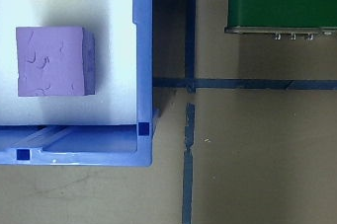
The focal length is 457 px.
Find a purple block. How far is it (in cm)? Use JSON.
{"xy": [55, 61], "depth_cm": 39.6}
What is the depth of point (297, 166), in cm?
48.3
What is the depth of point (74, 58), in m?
0.395
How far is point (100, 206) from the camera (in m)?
0.503
